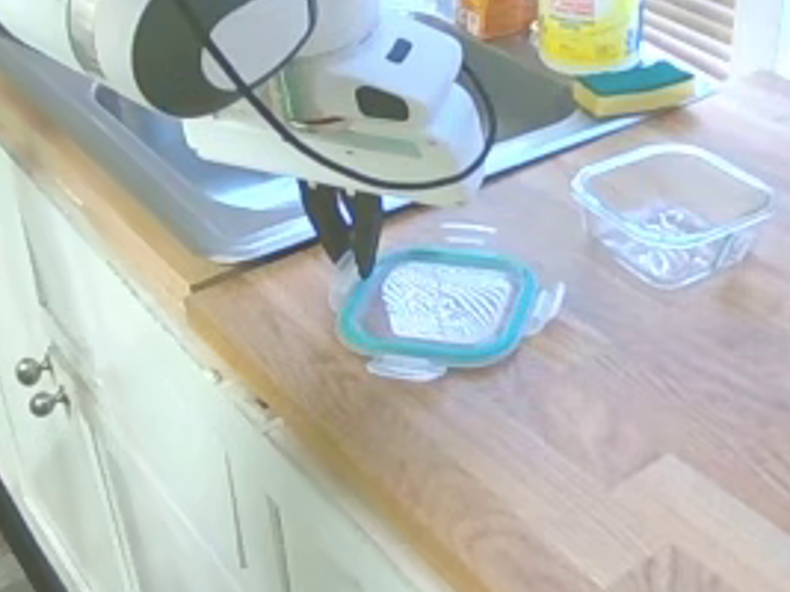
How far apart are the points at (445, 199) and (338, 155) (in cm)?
7.3
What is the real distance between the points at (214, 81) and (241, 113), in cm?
17.1
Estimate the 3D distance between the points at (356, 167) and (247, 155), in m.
0.079
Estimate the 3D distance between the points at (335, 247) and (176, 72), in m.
0.272
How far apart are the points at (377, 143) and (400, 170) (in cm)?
2.2
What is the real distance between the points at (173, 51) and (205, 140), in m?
0.219
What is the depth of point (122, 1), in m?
0.550
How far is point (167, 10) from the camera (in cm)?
54.7
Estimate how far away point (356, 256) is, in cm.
81.4
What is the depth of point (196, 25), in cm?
55.2
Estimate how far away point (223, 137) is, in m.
0.759
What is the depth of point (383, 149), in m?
0.722
